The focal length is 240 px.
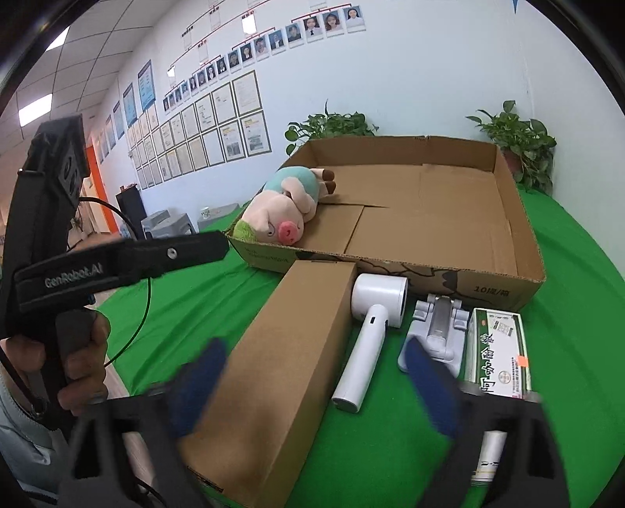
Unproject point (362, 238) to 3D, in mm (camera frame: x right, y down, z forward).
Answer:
(78, -48, 395)

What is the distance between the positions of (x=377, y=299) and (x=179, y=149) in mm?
2536

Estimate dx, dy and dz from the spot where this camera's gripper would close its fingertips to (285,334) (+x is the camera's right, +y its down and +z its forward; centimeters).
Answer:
(-2.8, 2.3, 7.9)

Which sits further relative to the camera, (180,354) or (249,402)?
(180,354)

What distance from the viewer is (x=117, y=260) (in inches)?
3.61

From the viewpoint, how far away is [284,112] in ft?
4.409

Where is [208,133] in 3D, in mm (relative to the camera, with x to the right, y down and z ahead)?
(-917, -1159, 1684)

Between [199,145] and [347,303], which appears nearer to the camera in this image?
[347,303]

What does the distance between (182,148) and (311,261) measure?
239.5cm

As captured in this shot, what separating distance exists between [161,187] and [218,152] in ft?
4.201

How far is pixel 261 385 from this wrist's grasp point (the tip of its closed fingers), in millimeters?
78

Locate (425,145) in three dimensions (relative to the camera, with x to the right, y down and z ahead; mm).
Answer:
(248, -274, 448)

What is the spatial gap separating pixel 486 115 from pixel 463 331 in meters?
1.270

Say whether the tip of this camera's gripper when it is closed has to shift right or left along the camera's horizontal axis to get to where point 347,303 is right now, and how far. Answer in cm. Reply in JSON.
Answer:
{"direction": "right", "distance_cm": 3.3}

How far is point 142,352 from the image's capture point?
28.6cm

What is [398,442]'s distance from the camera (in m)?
0.159

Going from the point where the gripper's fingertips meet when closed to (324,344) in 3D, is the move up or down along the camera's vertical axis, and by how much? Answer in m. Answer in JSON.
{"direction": "down", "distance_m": 0.028}

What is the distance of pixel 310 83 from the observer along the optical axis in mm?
1155

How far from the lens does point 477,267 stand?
29.7 cm

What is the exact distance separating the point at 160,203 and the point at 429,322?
3.360 metres

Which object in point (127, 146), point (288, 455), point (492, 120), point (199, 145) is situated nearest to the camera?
point (288, 455)

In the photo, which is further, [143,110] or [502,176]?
[143,110]

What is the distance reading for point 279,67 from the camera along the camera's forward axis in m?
1.145

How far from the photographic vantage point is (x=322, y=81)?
1122 mm

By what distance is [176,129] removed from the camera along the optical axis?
1.804 m

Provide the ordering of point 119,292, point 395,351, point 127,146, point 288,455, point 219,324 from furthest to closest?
point 127,146, point 119,292, point 219,324, point 395,351, point 288,455

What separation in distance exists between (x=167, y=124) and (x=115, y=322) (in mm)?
2440
